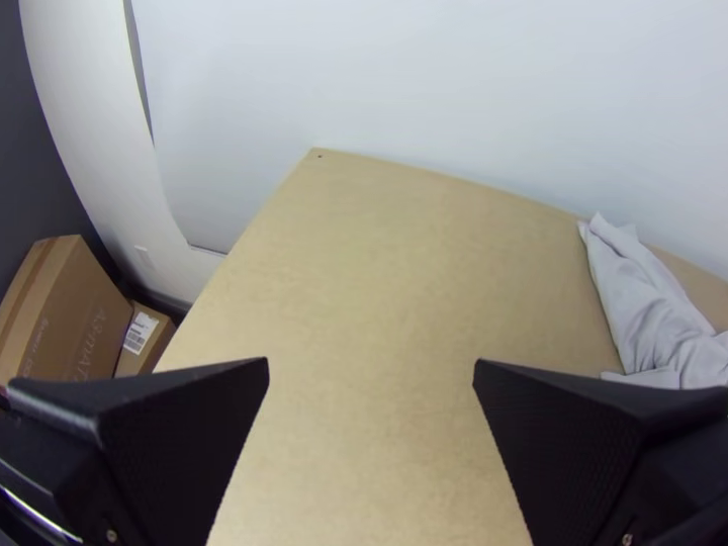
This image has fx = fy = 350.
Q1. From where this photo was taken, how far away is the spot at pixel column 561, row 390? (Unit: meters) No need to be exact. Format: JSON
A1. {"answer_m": 0.06}

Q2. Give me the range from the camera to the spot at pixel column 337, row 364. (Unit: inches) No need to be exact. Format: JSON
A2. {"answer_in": 13}

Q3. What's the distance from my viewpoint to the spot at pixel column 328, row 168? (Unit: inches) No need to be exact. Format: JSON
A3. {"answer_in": 21}

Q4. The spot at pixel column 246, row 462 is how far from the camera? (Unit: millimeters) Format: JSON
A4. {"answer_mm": 252}

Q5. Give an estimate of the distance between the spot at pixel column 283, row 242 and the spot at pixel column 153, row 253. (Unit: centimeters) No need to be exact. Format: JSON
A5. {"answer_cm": 84}

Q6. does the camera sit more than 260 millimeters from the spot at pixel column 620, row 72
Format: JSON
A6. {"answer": true}

